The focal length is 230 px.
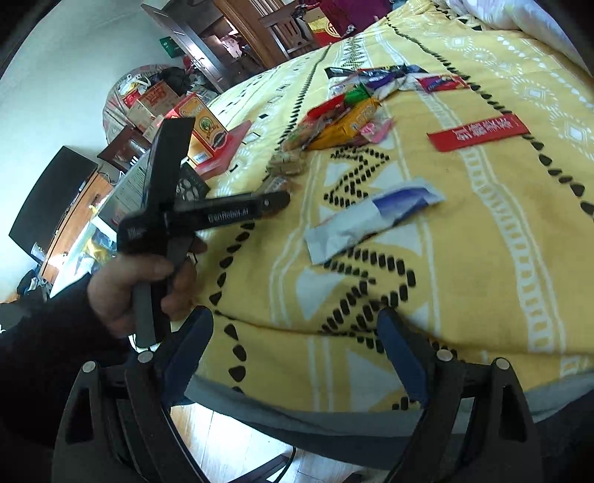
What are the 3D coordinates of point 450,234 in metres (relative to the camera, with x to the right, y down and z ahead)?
(0.093, -0.008, 0.115)

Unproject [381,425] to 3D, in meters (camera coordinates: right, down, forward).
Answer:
(0.050, 0.104, 0.096)

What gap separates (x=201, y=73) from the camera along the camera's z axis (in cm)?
170.6

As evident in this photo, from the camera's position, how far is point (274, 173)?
10.35 inches

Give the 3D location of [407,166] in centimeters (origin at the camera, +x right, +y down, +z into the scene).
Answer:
(10.0, -7.2, 17.8)

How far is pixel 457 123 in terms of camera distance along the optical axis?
0.568ft

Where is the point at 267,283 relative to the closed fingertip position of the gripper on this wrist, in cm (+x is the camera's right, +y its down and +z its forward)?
(-2.2, -1.1, 3.2)

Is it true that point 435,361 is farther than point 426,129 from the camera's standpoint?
No

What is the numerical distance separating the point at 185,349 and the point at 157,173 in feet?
0.436

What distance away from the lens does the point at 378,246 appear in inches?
5.35

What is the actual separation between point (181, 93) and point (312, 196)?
2232 mm

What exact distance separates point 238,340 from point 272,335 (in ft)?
0.110

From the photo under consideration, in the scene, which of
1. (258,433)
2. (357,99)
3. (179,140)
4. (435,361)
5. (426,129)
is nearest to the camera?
(435,361)

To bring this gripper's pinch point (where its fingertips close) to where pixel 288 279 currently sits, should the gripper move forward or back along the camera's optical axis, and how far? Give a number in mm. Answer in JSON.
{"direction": "forward", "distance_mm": 24}

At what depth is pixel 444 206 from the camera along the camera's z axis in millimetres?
135

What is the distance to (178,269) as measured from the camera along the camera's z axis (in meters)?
0.177

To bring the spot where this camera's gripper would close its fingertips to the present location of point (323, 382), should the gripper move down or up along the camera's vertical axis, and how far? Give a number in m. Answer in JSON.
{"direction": "down", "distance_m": 0.047}

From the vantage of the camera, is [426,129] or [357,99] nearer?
[426,129]

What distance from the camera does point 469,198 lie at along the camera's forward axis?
130 millimetres

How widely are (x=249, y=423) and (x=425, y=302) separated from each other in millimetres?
176

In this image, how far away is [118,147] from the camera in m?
1.351

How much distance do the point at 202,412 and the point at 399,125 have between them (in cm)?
104.2

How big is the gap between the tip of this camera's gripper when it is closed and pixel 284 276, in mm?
32

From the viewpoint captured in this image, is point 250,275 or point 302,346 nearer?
point 302,346

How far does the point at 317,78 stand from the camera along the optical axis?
0.470m

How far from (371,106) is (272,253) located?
0.213m

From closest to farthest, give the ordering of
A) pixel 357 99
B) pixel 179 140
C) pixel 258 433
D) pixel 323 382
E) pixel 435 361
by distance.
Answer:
pixel 435 361
pixel 323 382
pixel 179 140
pixel 357 99
pixel 258 433
